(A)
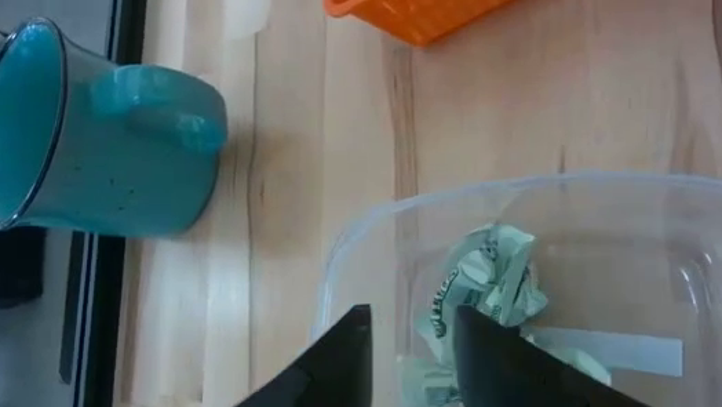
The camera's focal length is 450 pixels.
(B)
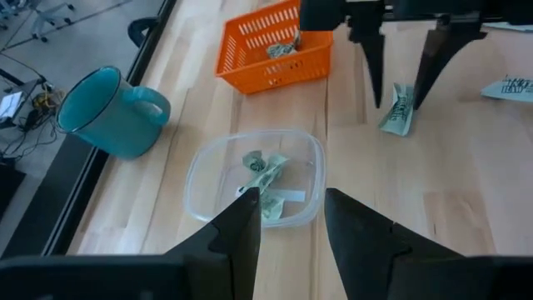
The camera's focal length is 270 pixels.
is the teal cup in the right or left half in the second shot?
Left.

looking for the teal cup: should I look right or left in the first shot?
Left.

